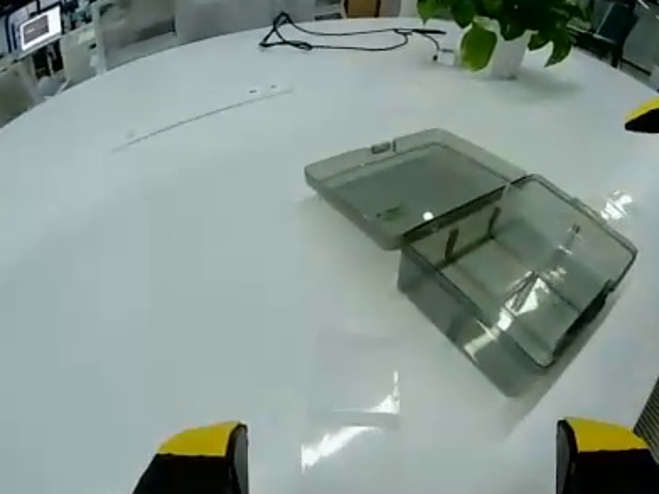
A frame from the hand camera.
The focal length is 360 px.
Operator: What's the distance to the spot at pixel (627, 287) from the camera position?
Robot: Around 23.0 centimetres
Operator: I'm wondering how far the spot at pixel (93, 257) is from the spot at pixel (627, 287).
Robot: Around 48.0 centimetres
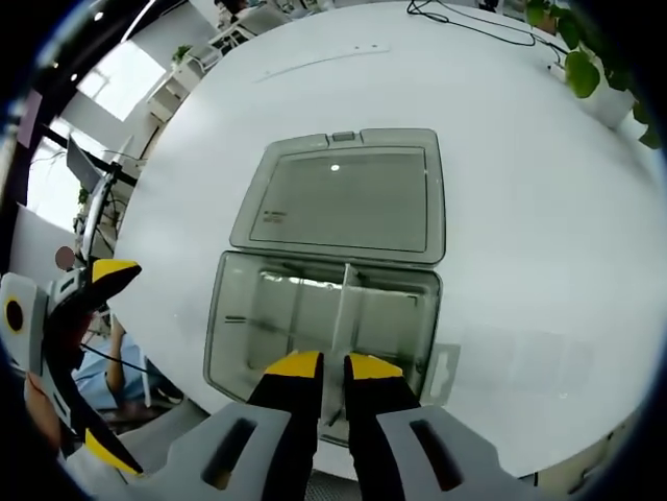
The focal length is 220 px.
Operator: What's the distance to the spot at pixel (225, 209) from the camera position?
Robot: Around 24.5 centimetres
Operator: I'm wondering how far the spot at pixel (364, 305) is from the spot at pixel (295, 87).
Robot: Around 34.4 centimetres
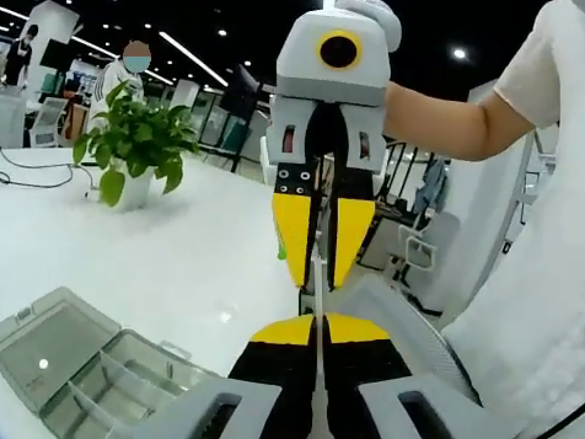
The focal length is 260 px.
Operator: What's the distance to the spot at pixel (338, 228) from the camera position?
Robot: Around 12.8 centimetres
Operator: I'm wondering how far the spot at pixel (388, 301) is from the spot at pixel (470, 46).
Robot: Around 341.2 centimetres
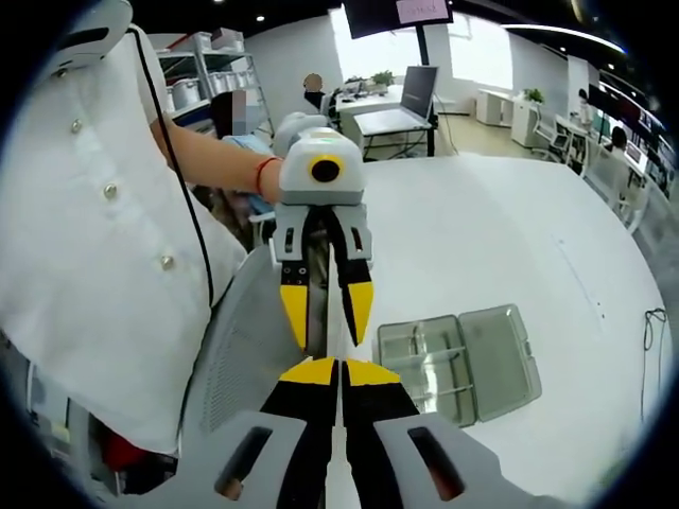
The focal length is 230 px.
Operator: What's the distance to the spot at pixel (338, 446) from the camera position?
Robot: Around 22.6 centimetres
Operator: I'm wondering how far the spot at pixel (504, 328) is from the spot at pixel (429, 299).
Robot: Around 14.2 centimetres
